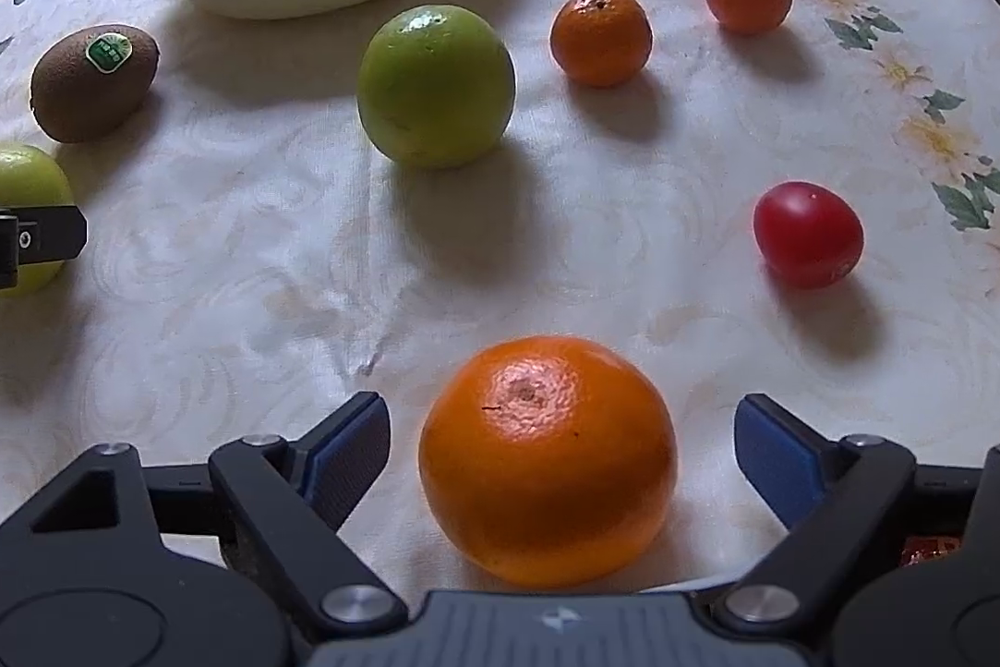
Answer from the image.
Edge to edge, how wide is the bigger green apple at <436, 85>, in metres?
It's about 0.050 metres across.
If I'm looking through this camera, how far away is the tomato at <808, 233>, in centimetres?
18.7 centimetres or so.
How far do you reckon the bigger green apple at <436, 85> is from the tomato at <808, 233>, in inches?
That's roughly 4.6 inches.
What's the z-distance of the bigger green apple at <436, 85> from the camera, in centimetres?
Maybe 20.1 centimetres.
